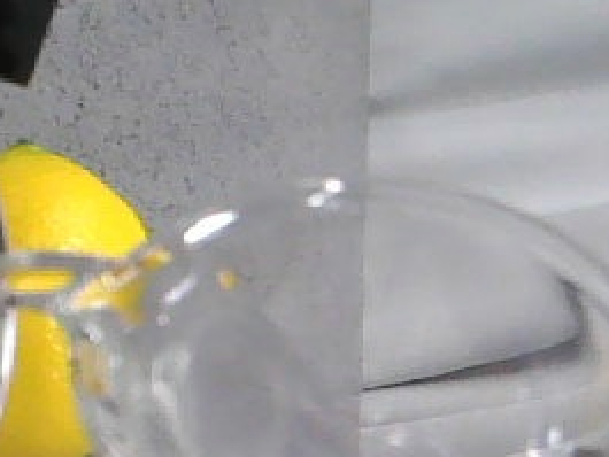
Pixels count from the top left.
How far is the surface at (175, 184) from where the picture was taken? Approximately 0.491 meters.
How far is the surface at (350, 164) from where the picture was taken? Approximately 0.706 meters.
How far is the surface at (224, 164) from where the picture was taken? Approximately 0.538 meters.
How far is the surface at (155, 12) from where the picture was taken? Approximately 0.496 meters.
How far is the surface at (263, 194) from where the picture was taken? Approximately 0.577 meters.
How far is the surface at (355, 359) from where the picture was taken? Approximately 0.113 meters.
